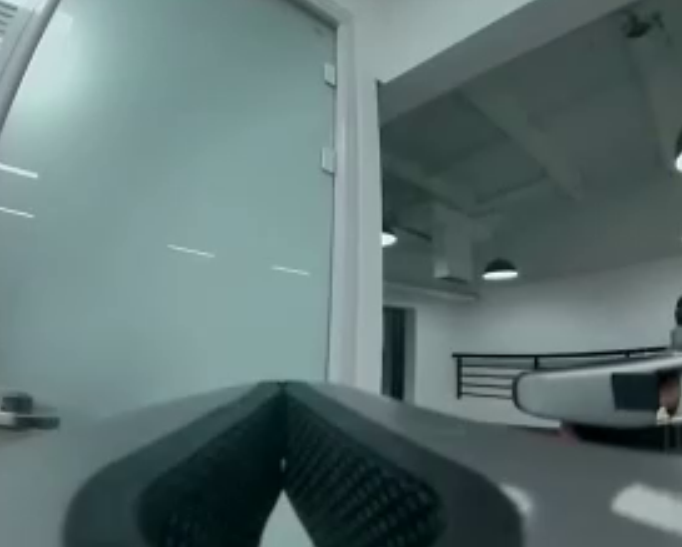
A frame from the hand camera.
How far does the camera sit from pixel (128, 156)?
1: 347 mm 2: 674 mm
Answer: 2
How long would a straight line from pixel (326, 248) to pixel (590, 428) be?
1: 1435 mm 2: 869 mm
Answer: 2
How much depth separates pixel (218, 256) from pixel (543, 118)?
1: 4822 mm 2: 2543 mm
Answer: 2
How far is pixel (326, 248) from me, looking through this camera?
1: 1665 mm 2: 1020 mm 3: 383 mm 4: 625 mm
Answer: 2
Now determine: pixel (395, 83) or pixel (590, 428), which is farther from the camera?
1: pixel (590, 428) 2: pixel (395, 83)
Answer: 2
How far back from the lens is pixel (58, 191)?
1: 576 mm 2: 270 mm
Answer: 1
